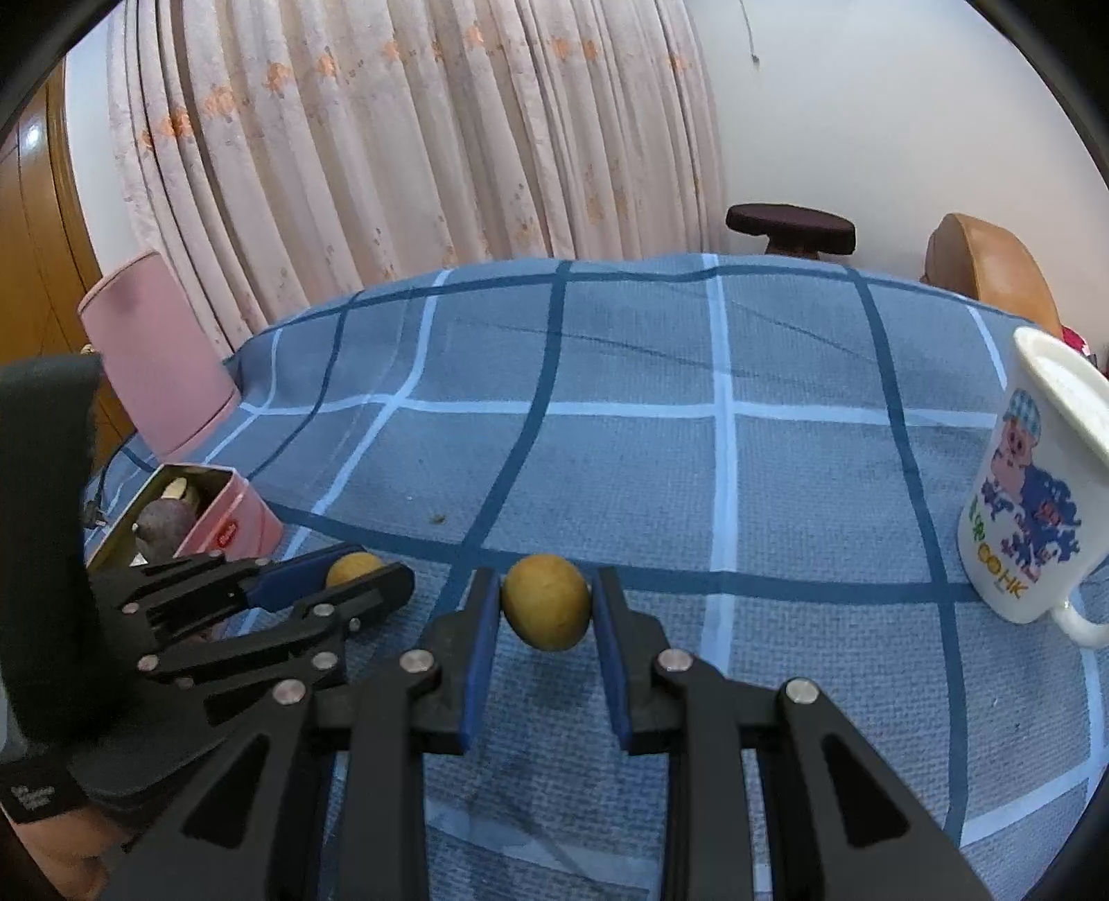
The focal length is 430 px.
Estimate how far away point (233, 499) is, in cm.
18.2
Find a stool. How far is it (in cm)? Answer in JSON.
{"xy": [806, 233], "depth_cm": 129.0}
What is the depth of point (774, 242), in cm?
144.5
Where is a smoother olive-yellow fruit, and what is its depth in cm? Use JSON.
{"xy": [545, 592], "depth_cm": 11.1}
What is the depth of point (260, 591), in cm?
13.1
